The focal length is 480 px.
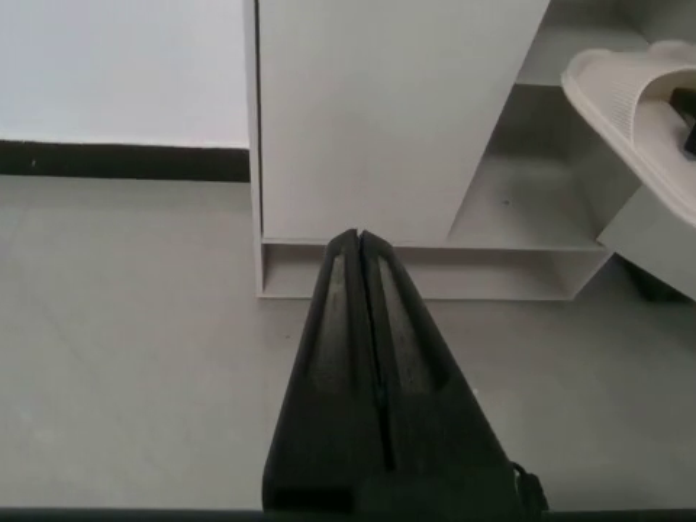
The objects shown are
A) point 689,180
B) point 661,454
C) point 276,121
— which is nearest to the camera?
point 689,180

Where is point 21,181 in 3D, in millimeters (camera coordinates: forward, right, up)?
(734, -537, 130)

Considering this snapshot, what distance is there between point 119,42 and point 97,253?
0.983ft

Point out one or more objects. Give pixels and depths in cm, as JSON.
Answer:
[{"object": "slippers", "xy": [670, 123], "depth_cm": 37.4}]

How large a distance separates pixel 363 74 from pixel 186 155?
1.414 ft

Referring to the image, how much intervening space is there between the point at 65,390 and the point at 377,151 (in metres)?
0.476

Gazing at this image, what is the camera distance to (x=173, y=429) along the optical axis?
1.815ft

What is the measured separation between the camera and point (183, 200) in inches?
29.87

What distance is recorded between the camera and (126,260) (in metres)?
0.684

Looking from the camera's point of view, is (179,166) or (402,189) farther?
(179,166)

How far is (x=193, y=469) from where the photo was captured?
533mm

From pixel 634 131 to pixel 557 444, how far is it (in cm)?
42.4

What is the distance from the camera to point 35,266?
0.656 m

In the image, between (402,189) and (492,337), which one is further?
(492,337)

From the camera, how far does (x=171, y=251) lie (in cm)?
70.3

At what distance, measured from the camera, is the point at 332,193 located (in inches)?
20.76

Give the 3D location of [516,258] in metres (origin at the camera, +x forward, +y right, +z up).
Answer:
(0.772, 0.268, 0.004)

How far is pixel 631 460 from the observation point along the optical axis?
0.620 meters
